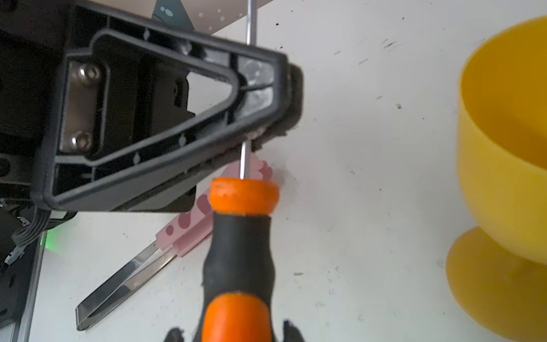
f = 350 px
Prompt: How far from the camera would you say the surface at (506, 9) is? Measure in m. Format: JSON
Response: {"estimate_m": 0.403}

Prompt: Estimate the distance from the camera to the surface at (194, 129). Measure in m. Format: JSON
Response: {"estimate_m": 0.093}

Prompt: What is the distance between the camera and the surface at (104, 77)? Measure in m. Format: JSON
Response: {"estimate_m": 0.109}

